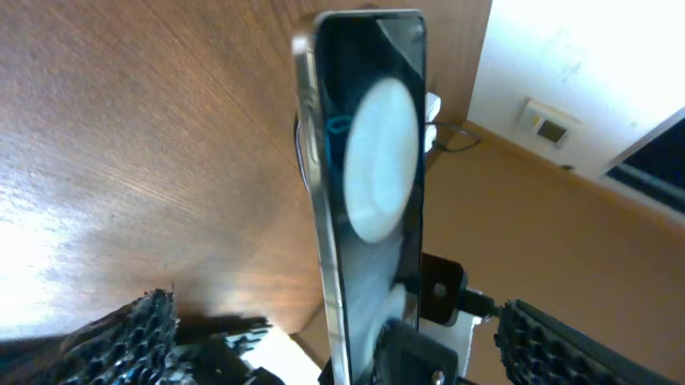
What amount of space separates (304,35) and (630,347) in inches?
41.43

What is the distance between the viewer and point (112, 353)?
71 millimetres

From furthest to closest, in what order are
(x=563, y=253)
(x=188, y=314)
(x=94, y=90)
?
(x=563, y=253), (x=188, y=314), (x=94, y=90)

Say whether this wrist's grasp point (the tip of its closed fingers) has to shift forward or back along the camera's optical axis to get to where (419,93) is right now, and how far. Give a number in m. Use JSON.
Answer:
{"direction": "forward", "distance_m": 0.037}

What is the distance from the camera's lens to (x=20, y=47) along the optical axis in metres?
0.169

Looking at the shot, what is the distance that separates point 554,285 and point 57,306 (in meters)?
0.978

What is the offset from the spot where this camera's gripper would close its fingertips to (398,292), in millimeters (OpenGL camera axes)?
(25, -10, -58)

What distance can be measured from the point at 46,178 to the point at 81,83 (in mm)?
64

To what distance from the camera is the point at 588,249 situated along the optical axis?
884 mm

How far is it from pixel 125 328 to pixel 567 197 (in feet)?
3.590

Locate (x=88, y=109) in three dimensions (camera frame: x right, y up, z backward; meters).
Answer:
(-0.154, 0.050, -0.207)

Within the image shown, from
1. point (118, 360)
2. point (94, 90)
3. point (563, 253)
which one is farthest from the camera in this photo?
point (563, 253)

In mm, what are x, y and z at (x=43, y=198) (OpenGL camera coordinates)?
(-189, -3, -216)

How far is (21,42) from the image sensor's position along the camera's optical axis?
16.8cm

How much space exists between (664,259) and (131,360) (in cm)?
114.6

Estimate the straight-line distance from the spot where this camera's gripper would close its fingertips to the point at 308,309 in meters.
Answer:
0.838

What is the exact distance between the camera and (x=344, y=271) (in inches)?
4.28

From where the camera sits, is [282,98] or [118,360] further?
[282,98]

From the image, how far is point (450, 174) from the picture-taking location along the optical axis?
1.037 metres

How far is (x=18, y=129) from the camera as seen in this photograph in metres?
0.186

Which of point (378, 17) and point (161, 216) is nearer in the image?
point (378, 17)

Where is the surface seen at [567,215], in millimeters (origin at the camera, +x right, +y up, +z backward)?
(603, -60, -926)

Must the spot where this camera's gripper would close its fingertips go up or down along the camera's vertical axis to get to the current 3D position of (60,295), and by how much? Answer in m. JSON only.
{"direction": "down", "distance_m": 0.046}

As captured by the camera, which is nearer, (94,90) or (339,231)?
(339,231)

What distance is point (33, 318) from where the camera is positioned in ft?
0.854

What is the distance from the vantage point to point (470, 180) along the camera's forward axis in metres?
1.019

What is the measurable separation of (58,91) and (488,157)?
1.030m
